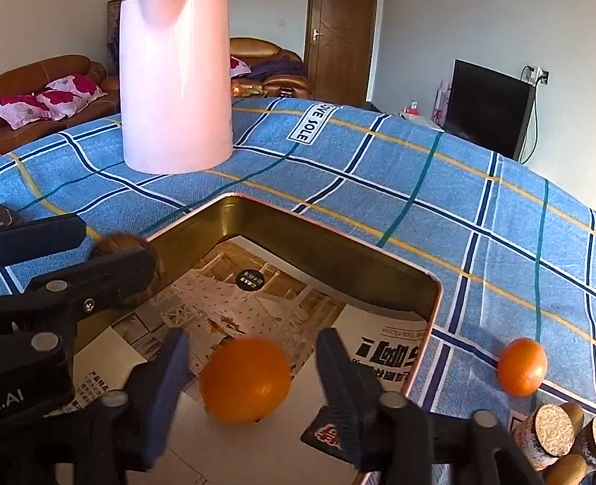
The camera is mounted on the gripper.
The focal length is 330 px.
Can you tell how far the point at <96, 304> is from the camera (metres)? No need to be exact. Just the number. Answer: 0.09
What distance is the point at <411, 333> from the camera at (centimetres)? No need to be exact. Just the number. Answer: 18
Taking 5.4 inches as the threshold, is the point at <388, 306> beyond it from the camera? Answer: yep
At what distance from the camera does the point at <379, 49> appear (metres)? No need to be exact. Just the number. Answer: 3.69
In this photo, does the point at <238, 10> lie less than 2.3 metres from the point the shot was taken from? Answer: nope
